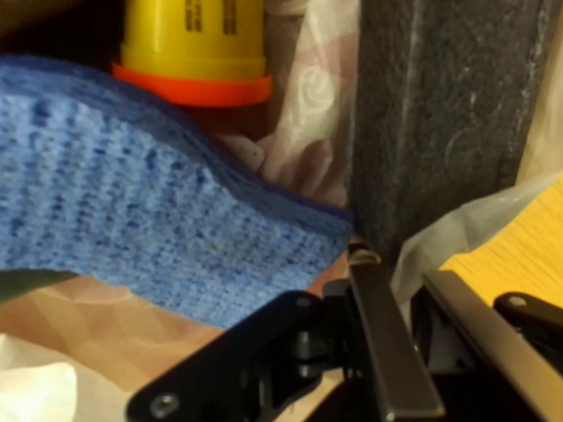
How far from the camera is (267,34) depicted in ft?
0.48

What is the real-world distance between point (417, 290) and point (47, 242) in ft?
0.37

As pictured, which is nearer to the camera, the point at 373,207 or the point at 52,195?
the point at 52,195

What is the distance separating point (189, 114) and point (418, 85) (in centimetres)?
6.9

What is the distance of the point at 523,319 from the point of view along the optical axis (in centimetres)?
11.2

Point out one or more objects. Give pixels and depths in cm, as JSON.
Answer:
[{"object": "yellow container", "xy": [194, 40], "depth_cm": 12.1}, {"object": "dark grey duster", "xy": [446, 112], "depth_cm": 12.0}, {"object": "blue sponge", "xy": [148, 193], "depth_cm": 12.2}]

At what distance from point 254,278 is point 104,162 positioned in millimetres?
61

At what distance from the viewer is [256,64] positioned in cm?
13.4

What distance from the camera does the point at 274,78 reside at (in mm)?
153

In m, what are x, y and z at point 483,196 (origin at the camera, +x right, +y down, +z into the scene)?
(0.064, -0.005, 0.134)

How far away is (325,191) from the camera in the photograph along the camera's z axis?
162 millimetres

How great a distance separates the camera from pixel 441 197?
0.436 ft

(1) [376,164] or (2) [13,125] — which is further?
(1) [376,164]

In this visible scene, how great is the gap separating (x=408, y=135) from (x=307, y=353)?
6.7 cm

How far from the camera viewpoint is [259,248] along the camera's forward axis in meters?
0.14

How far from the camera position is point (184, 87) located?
4.92 inches

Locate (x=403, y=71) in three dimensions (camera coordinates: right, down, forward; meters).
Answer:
(0.033, -0.038, 0.115)

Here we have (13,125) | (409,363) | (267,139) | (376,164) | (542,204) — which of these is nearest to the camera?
(409,363)
